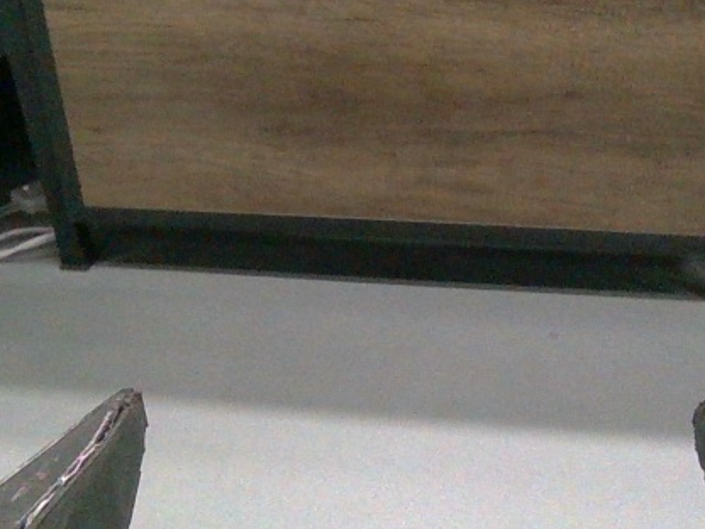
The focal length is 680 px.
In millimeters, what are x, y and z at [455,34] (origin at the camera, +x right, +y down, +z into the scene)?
(127, -286, 836)

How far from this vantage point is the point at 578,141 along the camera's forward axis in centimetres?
89.2

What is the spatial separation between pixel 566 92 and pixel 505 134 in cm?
9.3

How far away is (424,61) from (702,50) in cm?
33.9

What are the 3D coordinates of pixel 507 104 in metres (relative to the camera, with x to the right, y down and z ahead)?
(0.202, -0.208, 0.875)

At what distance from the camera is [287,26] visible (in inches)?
33.61

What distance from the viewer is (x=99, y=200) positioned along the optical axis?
1037mm

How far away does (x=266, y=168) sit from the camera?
0.97 metres

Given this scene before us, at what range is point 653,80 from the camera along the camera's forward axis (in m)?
0.84

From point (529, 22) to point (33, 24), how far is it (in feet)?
2.12

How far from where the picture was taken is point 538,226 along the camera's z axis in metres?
0.97

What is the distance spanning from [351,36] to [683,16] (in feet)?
1.32

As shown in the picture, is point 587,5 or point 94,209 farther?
point 94,209

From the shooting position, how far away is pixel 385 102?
0.89 meters

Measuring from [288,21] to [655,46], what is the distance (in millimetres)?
454

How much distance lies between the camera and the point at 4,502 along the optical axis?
74 mm

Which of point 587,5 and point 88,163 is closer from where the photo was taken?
point 587,5

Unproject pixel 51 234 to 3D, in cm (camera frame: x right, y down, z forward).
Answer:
(-54.9, -5.4, 123.2)

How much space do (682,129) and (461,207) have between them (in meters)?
0.30

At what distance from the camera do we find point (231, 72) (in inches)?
35.17
